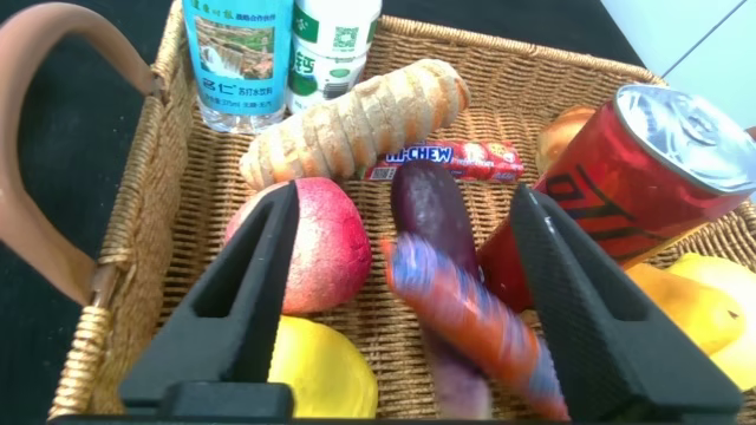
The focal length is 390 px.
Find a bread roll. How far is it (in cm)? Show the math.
Position in the image: (354, 118)
Endpoints: (246, 182), (461, 78)
Size in the image = √((461 - 246)² + (182 - 78)²) = 239 px
Real size ≈ 14.0 cm
Depth = focal length × real size / size in the image = 390 × 14.0 / 239 = 22.8 cm
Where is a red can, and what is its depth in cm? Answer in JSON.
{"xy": [626, 177], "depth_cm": 14.0}
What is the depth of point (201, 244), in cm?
22.7
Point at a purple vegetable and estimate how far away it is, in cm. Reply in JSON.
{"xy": [431, 195], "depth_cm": 22.8}
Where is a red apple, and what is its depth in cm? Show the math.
Position in the image: (313, 242)
Endpoints: (324, 309), (337, 186)
Size in the image = √((337 - 324)² + (309 - 186)²) = 124 px
Real size ≈ 6.0 cm
Depth = focal length × real size / size in the image = 390 × 6.0 / 124 = 18.9 cm
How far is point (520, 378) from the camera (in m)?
0.183
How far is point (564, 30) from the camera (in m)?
0.478
